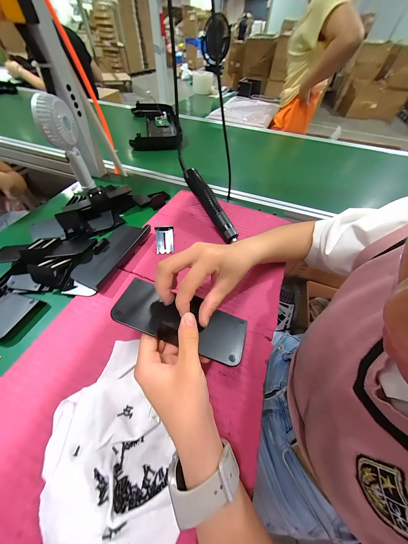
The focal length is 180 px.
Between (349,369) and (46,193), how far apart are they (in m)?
2.09

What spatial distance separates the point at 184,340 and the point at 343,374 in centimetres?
18.6

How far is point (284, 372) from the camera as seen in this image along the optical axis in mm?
365

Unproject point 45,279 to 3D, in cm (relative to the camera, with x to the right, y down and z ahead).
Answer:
(-26.5, 1.3, 30.4)

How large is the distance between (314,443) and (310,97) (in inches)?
49.26

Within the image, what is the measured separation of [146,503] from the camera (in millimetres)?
172

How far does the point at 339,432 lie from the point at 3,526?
33.7cm

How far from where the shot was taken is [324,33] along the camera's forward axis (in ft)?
2.15

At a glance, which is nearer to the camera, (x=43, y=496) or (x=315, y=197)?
(x=43, y=496)

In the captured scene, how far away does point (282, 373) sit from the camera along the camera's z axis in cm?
36.7

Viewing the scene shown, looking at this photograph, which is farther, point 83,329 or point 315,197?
point 315,197

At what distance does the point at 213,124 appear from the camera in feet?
2.99

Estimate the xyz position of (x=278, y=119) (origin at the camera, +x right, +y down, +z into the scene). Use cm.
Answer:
(39.1, -80.4, 96.1)

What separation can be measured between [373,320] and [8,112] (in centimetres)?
199.7

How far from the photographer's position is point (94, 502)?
0.17m

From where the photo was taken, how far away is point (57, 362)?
24.5 centimetres

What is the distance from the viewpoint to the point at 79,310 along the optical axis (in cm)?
29.0

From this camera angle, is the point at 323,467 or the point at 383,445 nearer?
the point at 383,445

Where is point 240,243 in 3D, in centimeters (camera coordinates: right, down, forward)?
(5.3, -4.1, 26.7)

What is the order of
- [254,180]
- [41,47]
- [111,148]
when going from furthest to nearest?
[254,180]
[111,148]
[41,47]

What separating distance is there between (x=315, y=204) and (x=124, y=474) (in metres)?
1.84

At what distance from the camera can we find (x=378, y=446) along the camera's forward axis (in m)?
0.16

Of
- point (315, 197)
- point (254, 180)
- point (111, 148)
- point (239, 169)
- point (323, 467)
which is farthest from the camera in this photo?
point (315, 197)
